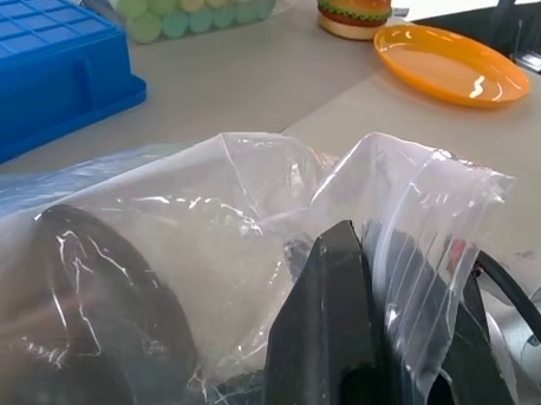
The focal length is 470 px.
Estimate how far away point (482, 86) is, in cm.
54.1
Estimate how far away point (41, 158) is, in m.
0.320
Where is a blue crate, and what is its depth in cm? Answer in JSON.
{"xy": [38, 69], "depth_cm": 30.3}
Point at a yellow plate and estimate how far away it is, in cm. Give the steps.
Position in the image: (447, 65)
Edge pixels: (375, 38), (523, 95)
Span in the image = √((523 − 375)² + (95 − 38)²) = 159 px
True span ≈ 18.4 cm
Distance = focal length × true span ÷ span in the image = 470 × 18.4 ÷ 159 = 54.4 cm
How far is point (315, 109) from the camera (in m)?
0.440
